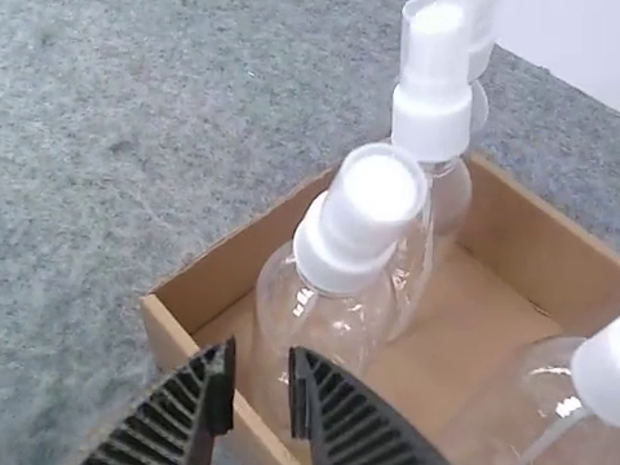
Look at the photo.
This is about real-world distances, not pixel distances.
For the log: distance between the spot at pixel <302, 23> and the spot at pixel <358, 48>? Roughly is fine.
around 2 inches

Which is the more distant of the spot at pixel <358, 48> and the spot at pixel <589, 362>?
the spot at pixel <358, 48>

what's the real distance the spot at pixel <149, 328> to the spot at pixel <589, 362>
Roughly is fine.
around 7 inches

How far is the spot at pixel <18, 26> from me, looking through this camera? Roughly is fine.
around 16 inches

